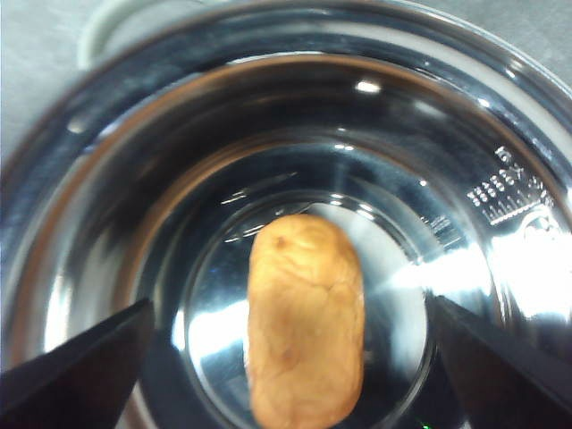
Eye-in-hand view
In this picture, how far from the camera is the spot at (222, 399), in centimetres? 20.8 cm
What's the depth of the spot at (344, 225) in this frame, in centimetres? 22.4 cm
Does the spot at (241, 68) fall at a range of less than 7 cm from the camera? no
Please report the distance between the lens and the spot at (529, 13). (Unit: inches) 11.2 in
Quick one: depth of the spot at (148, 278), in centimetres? 20.9 cm
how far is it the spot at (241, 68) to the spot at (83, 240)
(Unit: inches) 3.8 in
